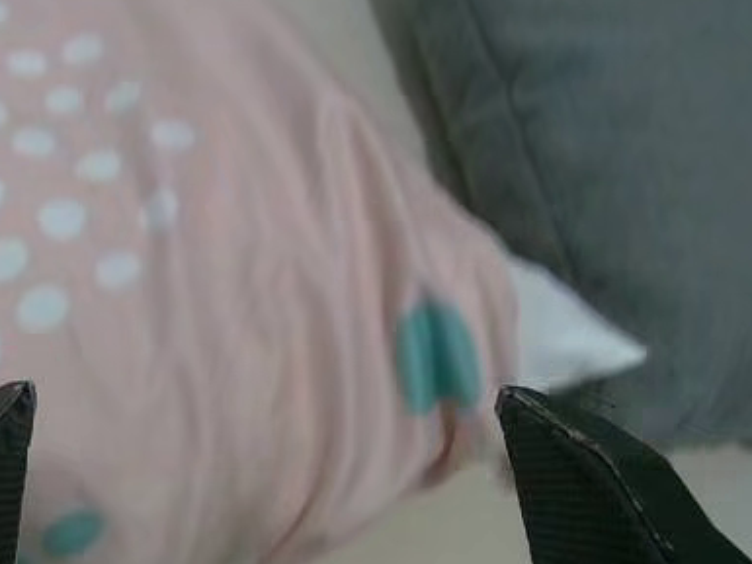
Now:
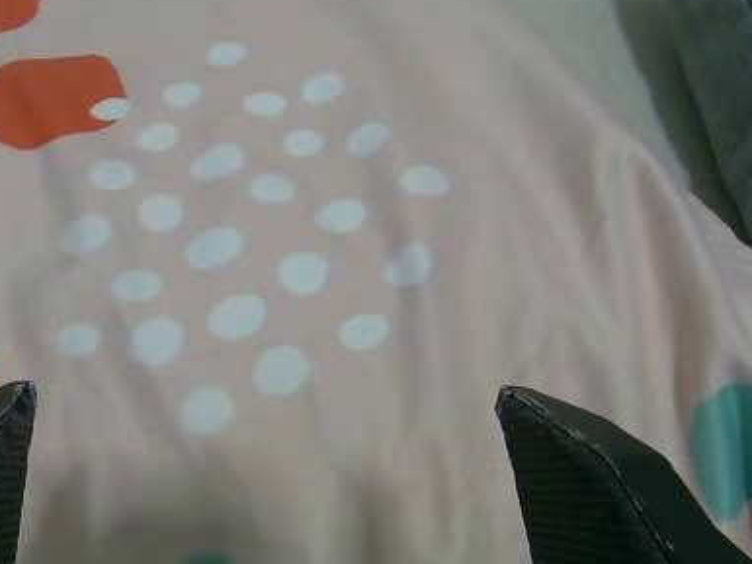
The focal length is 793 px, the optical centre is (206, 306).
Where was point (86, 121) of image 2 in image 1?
out of view
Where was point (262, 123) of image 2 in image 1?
[24, 80]
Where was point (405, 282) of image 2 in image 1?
[155, 224]
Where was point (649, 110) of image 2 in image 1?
[393, 82]
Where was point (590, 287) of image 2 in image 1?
[314, 226]
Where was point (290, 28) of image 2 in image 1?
out of view
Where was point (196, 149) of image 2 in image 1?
out of view
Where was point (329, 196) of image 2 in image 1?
[86, 148]
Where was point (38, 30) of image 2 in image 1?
out of view
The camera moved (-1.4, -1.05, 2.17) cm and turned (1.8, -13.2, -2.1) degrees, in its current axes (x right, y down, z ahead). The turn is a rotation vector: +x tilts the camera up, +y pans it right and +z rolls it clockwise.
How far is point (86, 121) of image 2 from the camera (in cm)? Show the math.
Same point in image 1: out of view, so can't triangulate
Depth by eye ≈ 25.7 cm
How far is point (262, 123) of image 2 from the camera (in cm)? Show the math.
Same point in image 1: (24, 80)
Lens distortion: small
With the camera's turn undone = (24, 80) rotated by (-1.8, 13.2, 2.1) degrees = (218, 109)
Disparity in x = 218 − 262 = -44 px
Pixels from centre = 218 − 206 = 12 px
Depth = (focal length × move right − pixels from centre × move ahead) / disparity = (793 × (-1.4) − 12 × 2.17) / (-44) = (-1110.2 − 26.04) / (-44) = -1136.24 / (-44) = 25.8 cm
